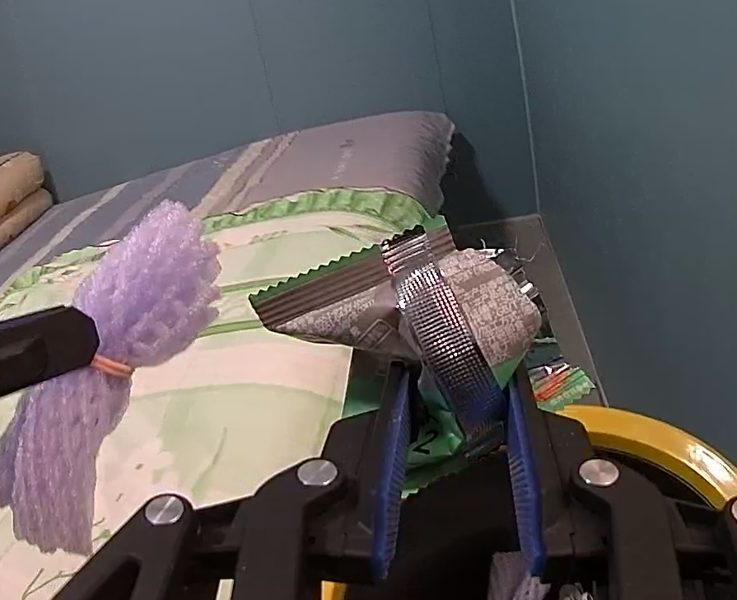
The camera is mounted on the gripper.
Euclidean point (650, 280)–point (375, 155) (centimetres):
77.1
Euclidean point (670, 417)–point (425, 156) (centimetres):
87.9
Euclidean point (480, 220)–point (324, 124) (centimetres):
66.0
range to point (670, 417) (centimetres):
56.4
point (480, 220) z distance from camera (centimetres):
179.8
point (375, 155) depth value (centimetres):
118.8
